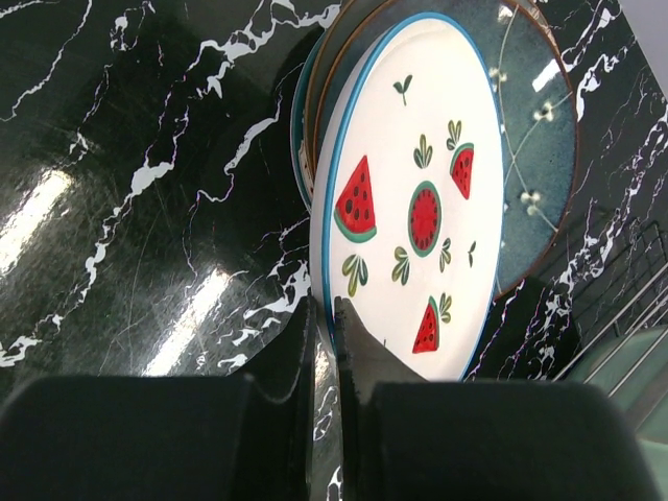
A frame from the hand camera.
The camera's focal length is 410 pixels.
distance from camera to point 222,230, in centimetres? Use a full sentence.
=> As far as I can tell, point 222,230 is 26.8 cm from the camera.
distance from camera to point 463,303, in centimetres? Use a full sentence.
=> As far as I can tell, point 463,303 is 26.0 cm from the camera.
distance from camera to point 428,105, in centimetres? Use a full sentence.
=> As far as I can tell, point 428,105 is 20.8 cm from the camera.
distance from camera to point 216,342, in centimetres? Use a full sentence.
=> As far as I can tell, point 216,342 is 27.8 cm from the camera.
distance from camera to point 162,108, in centimetres? Use a full sentence.
=> As far as I can tell, point 162,108 is 24.1 cm from the camera.
distance from camera to point 77,371, in centimetres? Use a full sentence.
=> As far as I can tell, point 77,371 is 24.4 cm from the camera.
How much distance separates the camera from point 562,246, in centimetres? Use a full sentence.
=> The distance between the lens and point 562,246 is 41.9 cm.
